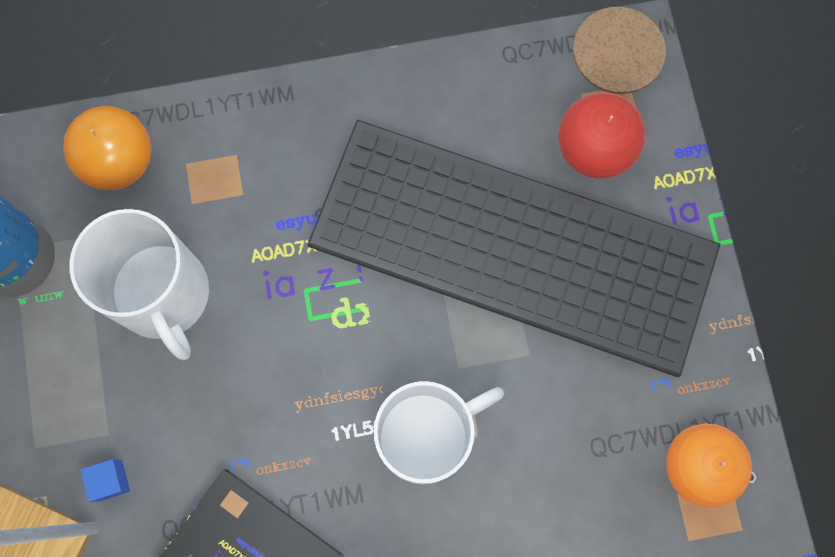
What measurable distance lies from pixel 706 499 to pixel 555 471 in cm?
13.1

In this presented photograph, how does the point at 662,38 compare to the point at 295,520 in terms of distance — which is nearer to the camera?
the point at 295,520

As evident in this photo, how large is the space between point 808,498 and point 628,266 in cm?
88.0

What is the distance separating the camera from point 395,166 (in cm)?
90.9

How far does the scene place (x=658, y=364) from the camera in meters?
0.873

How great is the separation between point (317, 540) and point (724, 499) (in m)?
0.343

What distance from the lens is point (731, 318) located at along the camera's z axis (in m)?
0.896

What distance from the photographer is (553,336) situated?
2.926ft

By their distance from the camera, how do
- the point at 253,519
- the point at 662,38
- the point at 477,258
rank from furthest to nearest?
the point at 662,38
the point at 477,258
the point at 253,519

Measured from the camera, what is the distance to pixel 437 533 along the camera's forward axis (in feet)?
2.802

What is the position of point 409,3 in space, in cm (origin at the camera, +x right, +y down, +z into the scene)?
(-1.5, -49.2, 174.8)

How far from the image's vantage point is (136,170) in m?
0.881

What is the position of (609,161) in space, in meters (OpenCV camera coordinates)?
(0.171, -0.104, 0.868)

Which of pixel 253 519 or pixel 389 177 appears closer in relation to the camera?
pixel 253 519

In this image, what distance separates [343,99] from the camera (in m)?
0.941

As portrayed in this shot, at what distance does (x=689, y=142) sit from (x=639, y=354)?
215mm

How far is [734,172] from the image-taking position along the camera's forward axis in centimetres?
168.1
